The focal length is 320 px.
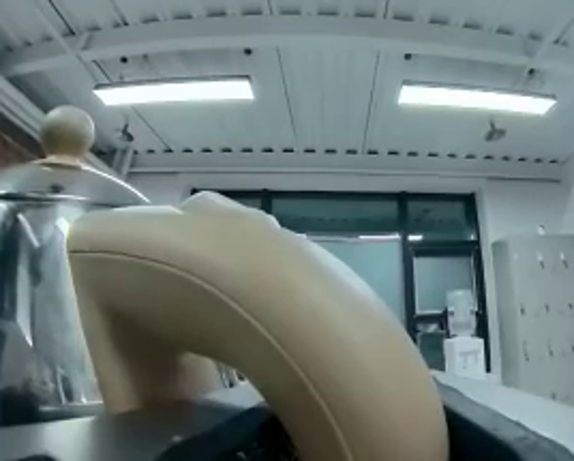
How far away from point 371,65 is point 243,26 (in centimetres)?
96.7

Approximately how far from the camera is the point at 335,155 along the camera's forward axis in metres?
3.560

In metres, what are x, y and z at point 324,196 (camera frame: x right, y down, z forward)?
(0.445, -0.417, 3.902)

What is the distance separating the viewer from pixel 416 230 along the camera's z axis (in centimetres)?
360.2

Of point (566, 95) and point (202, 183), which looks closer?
point (566, 95)

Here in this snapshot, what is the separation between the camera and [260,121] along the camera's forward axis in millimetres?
3082

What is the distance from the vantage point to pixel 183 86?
2058 millimetres

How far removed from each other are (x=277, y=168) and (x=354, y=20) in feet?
6.653

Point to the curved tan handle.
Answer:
(328, 387)

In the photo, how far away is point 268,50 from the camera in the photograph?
216.0cm

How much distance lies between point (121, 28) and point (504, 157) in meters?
3.969

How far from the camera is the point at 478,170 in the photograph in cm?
328.1

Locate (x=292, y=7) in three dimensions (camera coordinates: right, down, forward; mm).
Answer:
(-27, -1363, 1770)

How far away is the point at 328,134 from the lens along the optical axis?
3.184 meters

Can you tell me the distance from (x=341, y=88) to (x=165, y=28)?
1.378m

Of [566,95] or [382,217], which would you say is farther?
[382,217]

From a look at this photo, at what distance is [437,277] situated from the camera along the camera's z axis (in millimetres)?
3406

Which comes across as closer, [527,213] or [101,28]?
[101,28]
